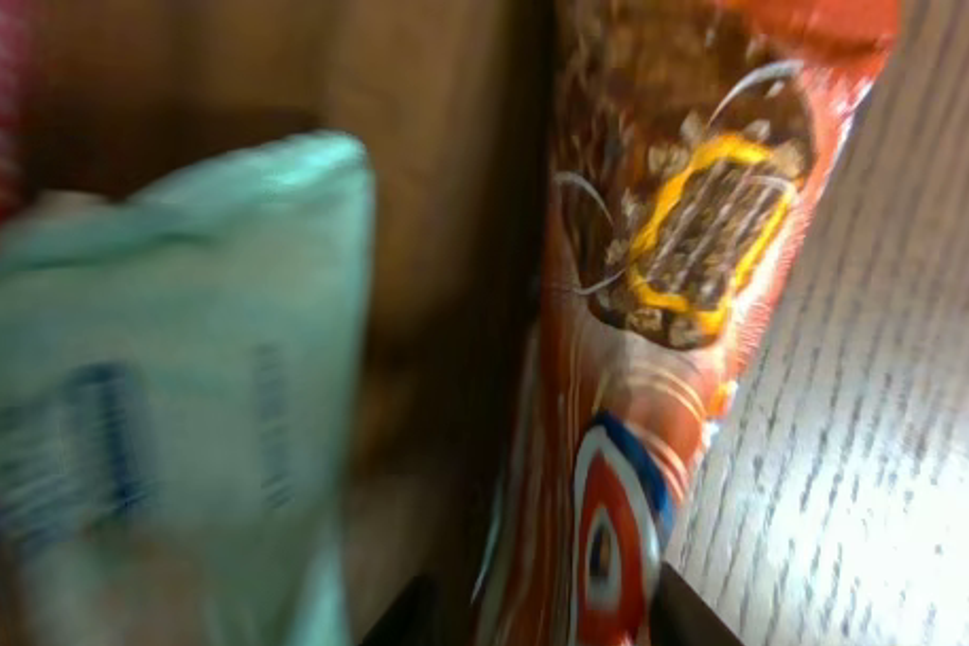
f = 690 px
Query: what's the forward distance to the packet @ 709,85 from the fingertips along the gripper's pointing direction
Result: That'd be 0.025 m.
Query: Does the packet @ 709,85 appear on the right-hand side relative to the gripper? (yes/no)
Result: yes
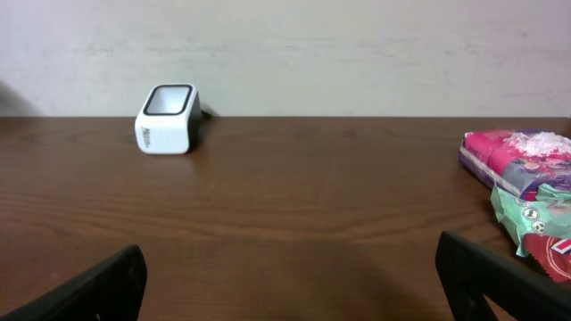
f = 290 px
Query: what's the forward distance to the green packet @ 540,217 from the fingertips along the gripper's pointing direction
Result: That'd be 0.166 m.
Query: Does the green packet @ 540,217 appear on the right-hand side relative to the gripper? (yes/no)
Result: yes
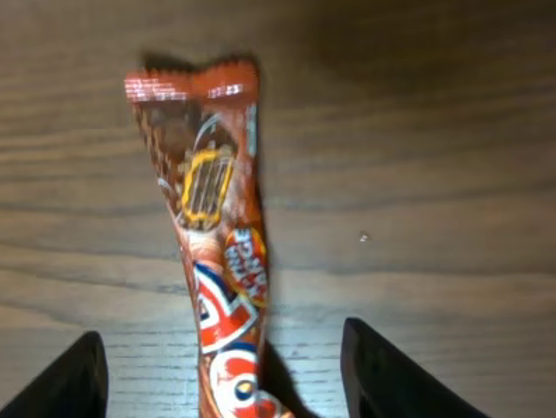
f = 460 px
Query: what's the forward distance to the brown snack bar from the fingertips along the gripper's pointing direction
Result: That'd be 0.106 m.
